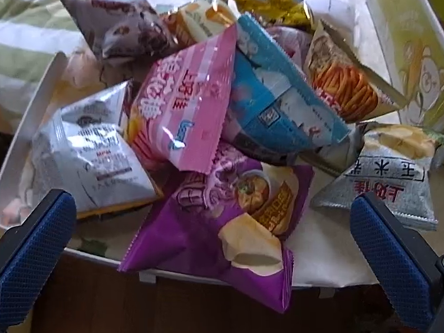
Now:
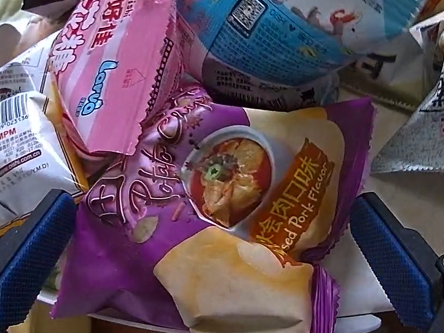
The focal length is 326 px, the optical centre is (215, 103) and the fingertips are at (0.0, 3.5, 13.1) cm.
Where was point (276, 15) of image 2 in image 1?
[284, 121]
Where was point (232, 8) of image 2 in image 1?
[261, 111]
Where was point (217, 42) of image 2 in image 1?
[248, 126]
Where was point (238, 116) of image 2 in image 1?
[257, 165]
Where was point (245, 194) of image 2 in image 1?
[257, 201]
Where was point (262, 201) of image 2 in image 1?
[262, 206]
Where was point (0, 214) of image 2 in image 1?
[84, 205]
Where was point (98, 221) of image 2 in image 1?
[179, 209]
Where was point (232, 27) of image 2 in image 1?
[258, 121]
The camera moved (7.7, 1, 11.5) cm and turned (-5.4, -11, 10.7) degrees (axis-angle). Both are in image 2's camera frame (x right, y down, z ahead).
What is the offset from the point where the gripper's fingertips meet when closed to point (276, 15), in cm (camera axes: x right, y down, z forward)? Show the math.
In image 1: (284, 121)
Lens distortion: small
Corrected for the turn = (284, 121) rotated by (5.4, 11, -10.7) degrees = (352, 70)
Disparity in x = 352 - 276 = 76 px
Pixels from centre = 352 - 215 = 137 px
Depth = (focal length * move right - pixels from centre * move ahead) / disparity = (326 * 7.7 - 137 * 11.5) / 76 = (2510.2 - 1575.5) / 76 = 934.7 / 76 = 12.3 cm
Right of the camera ≈ 2.4 cm
Down from the camera ≈ -3.4 cm
From the fingertips = (right, down, depth) - fingertips = (2.4, -3.4, 12.3) - (0.0, 3.5, 13.1) = (2.4, -6.9, -0.8) cm
If I closed now, would that point be between the fingertips? no
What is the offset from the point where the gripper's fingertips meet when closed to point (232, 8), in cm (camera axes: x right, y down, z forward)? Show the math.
In image 1: (261, 111)
Lens distortion: small
Corrected for the turn = (261, 111) rotated by (5.4, 11, -10.7) degrees = (325, 65)
Disparity in x = 325 - 232 = 93 px
Pixels from centre = 325 - 215 = 110 px
Depth = (focal length * move right - pixels from centre * move ahead) / disparity = (326 * 7.7 - 110 * 11.5) / 93 = (2510.2 - 1265) / 93 = 1245.2 / 93 = 13.4 cm
Right of the camera = (x - centre x) * depth / focal length = (232 - 215) * 13.4 / 326 = 0.7 cm
Down from the camera = (y - centre y) * depth / focal length = (8 - 103) * 13.4 / 326 = -3.9 cm
From the fingertips = (right, down, depth) - fingertips = (0.7, -3.9, 13.4) - (0.0, 3.5, 13.1) = (0.7, -7.4, 0.3) cm
If I closed now, would that point be between the fingertips? no
